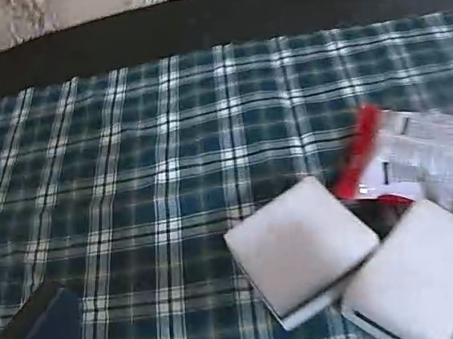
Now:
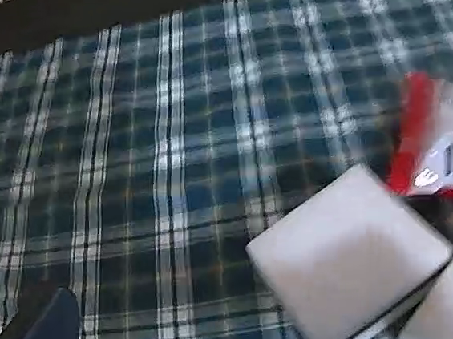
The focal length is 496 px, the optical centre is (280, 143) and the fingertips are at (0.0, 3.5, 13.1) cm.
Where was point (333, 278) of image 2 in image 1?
[287, 261]
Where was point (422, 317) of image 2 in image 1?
[357, 292]
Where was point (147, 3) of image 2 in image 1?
[148, 47]
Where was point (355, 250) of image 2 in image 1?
[305, 241]
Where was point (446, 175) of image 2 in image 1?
[385, 184]
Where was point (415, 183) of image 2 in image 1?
[360, 191]
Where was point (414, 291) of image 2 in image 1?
[351, 272]
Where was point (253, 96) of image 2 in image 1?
[235, 125]
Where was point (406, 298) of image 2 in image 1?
[344, 277]
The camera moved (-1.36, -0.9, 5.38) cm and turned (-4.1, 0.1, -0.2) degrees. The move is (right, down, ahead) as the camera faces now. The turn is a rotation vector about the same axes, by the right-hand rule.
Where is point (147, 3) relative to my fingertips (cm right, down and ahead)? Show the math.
Same point in image 1: (148, 47)
Lens distortion: too large to triangulate
Depth by eye ~ 29.3 cm
Right of the camera ~ -8.3 cm
Down from the camera ~ -8.8 cm
Offset = (right, down, depth) - fingertips = (-8.3, -8.8, 29.3) - (0.0, 3.5, 13.1) = (-8.3, -12.3, 16.2) cm
Would closing now pinch that exact spot? no
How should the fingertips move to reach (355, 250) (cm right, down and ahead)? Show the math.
Same point in image 1: (305, 241)
Lens distortion: small
Without the rotation = (305, 241) rotated by (4.1, -0.1, 0.2) degrees = (304, 205)
Parallax in x = 304 - 355 = -51 px
Pixels from centre = 304 - 280 = 24 px
Depth = (focal length * move right - pixels from centre * move ahead) / parallax = (496 * (-1.36) - 24 * 5.38) / (-51) = (-674.56 - 129.12) / (-51) = -803.68 / (-51) = 15.8 cm
Right of the camera = (x - centre x) * depth / focal length = (355 - 280) * 15.8 / 496 = 2.4 cm
Down from the camera = (y - centre y) * depth / focal length = (250 - 143) * 15.8 / 496 = 3.4 cm
Offset = (right, down, depth) - fingertips = (2.4, 3.4, 15.8) - (0.0, 3.5, 13.1) = (2.4, -0.1, 2.7) cm
Would closing now pinch that exact spot? no
